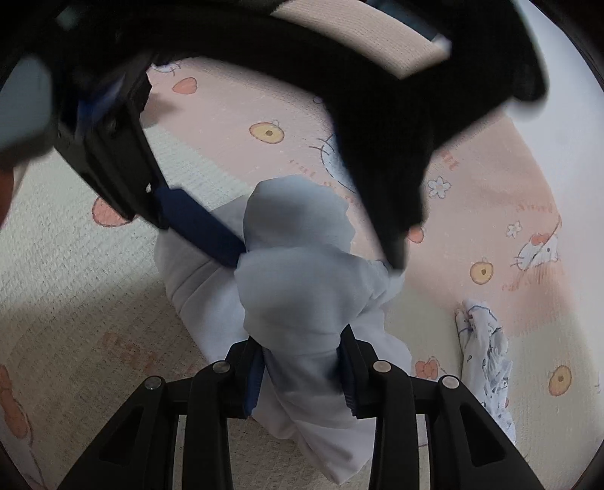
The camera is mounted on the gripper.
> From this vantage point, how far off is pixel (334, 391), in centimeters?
9.4 centimeters
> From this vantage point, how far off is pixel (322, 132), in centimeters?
40.9 centimeters
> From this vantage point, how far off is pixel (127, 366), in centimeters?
11.4 centimeters
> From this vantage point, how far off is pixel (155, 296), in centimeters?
15.6 centimeters
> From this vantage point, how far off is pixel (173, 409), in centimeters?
6.3 centimeters
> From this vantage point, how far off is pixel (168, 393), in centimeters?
6.6 centimeters
